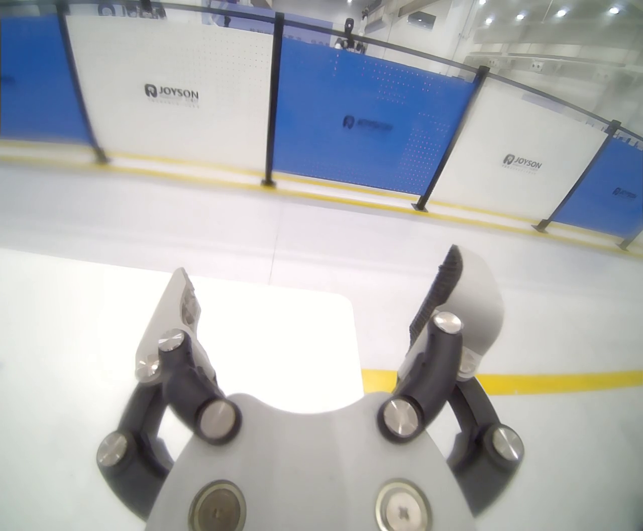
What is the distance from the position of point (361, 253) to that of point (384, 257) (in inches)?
6.07

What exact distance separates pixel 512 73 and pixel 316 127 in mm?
1608

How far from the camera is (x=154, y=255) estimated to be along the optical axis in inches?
52.69

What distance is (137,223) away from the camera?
1499 mm

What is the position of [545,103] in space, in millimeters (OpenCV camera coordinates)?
(1854, -1227, 1740)

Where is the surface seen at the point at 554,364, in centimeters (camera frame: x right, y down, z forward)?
(128.5, 56.6, 118.3)

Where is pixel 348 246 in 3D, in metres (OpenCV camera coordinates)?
(0.234, -0.073, 1.643)

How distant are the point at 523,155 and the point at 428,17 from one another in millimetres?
1390

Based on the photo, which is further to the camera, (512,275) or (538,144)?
(538,144)

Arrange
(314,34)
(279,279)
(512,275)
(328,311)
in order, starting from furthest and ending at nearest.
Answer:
(512,275)
(314,34)
(279,279)
(328,311)

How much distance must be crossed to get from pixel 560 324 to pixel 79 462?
217.4 cm

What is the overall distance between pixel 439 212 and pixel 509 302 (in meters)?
1.038

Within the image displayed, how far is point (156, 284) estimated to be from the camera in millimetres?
446

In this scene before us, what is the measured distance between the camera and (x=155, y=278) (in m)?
0.456

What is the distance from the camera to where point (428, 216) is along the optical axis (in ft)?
6.978

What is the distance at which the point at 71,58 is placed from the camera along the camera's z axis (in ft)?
5.026

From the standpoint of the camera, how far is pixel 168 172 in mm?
1974

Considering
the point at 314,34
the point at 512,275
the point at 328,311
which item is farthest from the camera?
the point at 512,275

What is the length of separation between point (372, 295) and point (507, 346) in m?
0.755

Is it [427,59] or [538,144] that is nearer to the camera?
[427,59]

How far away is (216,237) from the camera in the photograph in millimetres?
1514

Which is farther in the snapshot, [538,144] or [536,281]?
[538,144]

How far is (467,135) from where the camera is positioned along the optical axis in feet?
6.289
